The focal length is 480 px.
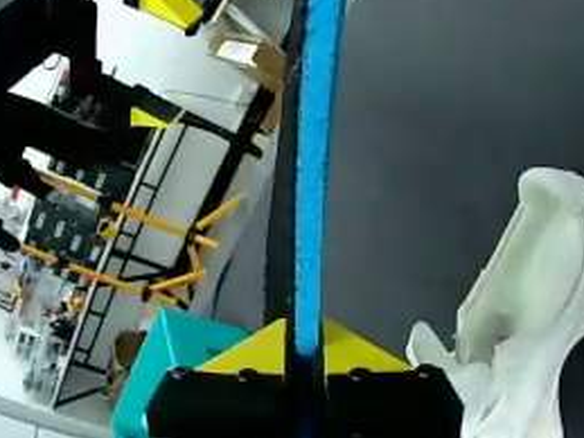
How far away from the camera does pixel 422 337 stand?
0.29 metres

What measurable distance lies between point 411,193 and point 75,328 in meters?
2.89

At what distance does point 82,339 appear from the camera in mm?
3495

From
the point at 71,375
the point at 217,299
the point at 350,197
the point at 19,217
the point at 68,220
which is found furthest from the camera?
the point at 71,375

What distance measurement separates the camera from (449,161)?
522 mm

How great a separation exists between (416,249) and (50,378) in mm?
3341

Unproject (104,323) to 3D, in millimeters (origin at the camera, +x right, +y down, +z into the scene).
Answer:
(-1459, 863, 3501)

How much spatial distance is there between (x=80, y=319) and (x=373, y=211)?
108.83 inches

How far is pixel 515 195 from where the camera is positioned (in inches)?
16.73

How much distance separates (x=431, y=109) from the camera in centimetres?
57.6

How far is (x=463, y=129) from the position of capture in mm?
515

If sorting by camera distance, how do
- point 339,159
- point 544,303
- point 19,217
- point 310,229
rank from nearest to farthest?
point 310,229 < point 544,303 < point 339,159 < point 19,217

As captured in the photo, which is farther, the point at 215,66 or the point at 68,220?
the point at 215,66

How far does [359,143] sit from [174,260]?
3.06 meters

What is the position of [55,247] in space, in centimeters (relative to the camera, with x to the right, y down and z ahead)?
(-145.0, 21.7, 268.3)

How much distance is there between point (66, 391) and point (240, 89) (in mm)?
2710

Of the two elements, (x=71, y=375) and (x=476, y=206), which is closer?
(x=476, y=206)

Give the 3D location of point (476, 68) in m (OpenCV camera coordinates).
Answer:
(0.224, -0.175, 0.523)

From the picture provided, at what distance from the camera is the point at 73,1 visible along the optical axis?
11.18 inches

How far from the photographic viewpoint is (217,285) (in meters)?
0.97

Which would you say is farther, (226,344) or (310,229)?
(226,344)

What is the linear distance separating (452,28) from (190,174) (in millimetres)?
2886

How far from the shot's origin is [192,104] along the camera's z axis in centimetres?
313.0
